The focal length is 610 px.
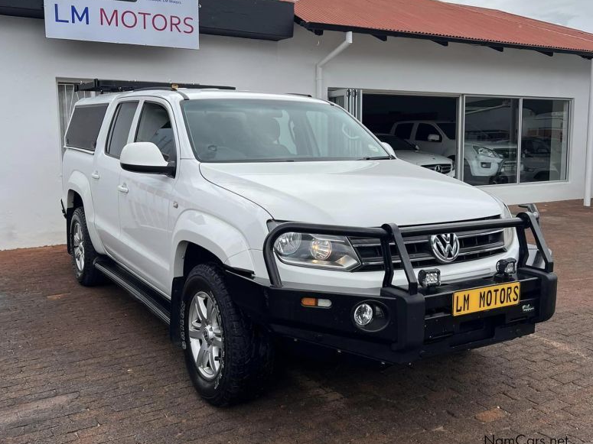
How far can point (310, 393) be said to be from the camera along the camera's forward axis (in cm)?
385

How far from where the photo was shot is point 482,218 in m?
3.58

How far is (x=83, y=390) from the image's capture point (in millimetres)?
3956

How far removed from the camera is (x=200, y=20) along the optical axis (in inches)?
363

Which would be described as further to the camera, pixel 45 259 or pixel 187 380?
pixel 45 259

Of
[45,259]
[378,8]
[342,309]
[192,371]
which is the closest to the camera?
[342,309]

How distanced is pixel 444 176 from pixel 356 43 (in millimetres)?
7389

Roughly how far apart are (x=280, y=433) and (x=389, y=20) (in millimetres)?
9375

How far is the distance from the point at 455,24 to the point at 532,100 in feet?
8.73

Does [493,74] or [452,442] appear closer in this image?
[452,442]

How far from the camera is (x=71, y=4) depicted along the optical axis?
817cm

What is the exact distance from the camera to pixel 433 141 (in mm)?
13653

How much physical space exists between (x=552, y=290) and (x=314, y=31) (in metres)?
7.90

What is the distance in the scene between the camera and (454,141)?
43.2ft

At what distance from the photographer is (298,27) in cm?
1049

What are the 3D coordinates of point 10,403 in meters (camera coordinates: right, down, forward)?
(-1.76, 1.12, 3.78)

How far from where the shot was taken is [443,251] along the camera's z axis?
333 cm

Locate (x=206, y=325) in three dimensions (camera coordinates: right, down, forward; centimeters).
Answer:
(-55, 63, 371)

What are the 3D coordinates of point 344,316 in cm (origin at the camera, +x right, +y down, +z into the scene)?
(23, 46, 298)

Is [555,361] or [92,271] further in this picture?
[92,271]

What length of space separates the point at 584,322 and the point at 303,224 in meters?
3.38

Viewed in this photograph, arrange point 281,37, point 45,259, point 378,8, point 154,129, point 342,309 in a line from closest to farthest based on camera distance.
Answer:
1. point 342,309
2. point 154,129
3. point 45,259
4. point 281,37
5. point 378,8

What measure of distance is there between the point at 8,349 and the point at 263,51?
6924 mm
